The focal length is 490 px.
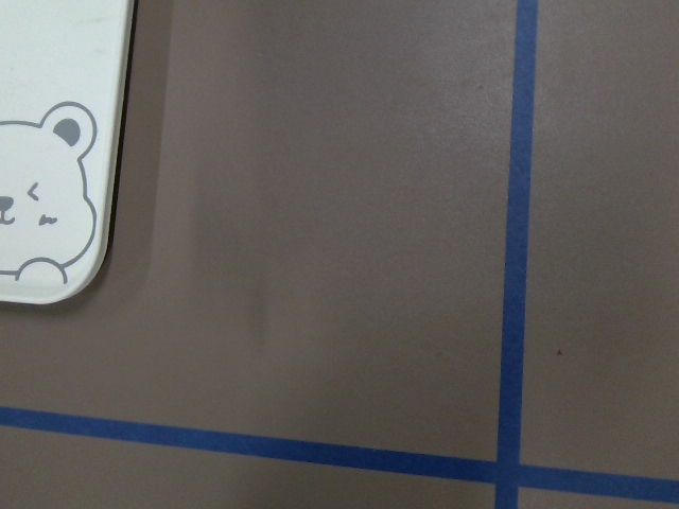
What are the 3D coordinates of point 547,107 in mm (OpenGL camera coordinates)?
(101, 71, -239)

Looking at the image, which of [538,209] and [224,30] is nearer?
[538,209]

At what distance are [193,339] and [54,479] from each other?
0.350ft

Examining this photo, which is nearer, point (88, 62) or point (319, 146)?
point (319, 146)

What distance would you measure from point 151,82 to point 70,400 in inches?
7.03

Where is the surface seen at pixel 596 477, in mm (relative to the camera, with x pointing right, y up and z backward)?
(115, -101, -220)

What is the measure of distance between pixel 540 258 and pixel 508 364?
0.052 metres

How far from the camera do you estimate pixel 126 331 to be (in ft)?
0.855

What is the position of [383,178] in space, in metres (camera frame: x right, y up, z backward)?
(0.022, 0.038, -0.248)

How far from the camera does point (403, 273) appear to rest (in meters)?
0.242

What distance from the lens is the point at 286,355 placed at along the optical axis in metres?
0.247

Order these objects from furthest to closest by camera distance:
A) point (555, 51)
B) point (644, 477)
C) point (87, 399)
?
point (87, 399)
point (555, 51)
point (644, 477)

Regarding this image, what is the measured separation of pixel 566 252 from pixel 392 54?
13.2cm

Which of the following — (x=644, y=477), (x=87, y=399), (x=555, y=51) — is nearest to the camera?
(x=644, y=477)

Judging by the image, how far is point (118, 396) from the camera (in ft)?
0.847

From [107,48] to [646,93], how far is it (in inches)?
11.14

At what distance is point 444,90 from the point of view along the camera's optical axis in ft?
0.811

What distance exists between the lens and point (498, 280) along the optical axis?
0.234 metres

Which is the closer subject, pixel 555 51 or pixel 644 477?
pixel 644 477

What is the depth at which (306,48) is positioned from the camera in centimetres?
26.1

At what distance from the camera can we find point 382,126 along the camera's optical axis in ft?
0.821

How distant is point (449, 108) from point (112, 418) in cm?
23.6

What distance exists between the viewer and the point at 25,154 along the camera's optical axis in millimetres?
277
